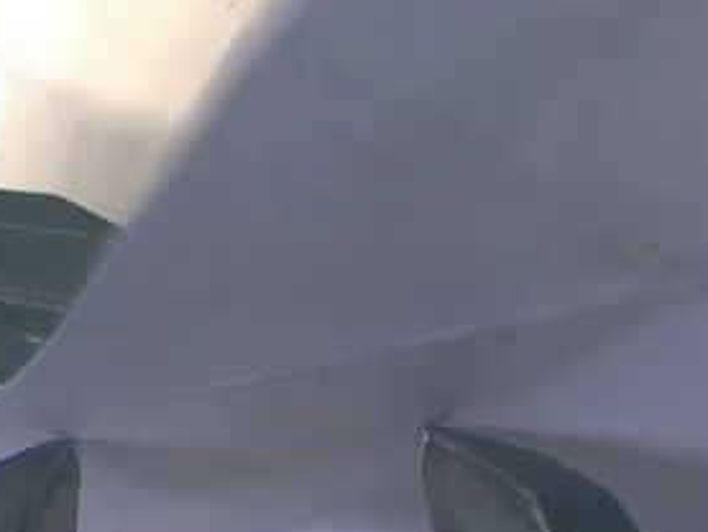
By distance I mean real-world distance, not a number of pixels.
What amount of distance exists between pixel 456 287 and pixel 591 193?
0.014 m

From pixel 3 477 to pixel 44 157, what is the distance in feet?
0.560

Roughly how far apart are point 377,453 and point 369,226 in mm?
25

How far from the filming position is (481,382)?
3.74 inches

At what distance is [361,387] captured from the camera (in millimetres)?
95

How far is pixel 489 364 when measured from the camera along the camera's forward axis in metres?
0.095

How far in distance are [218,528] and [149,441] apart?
0.017 m

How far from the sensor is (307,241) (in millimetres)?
89

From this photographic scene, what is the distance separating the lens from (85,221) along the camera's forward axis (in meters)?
0.097

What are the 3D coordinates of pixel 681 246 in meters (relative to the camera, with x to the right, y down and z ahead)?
(0.028, -0.001, 0.093)

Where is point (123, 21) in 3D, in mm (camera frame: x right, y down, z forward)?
(-52, -55, 225)

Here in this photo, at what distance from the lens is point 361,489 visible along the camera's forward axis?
0.338ft

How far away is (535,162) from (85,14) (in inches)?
7.00

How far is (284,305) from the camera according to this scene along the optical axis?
0.091m

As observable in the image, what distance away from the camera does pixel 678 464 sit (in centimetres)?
9.6

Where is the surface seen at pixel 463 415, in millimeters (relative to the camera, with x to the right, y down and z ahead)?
(10, 14, 96)

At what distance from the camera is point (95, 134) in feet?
0.736
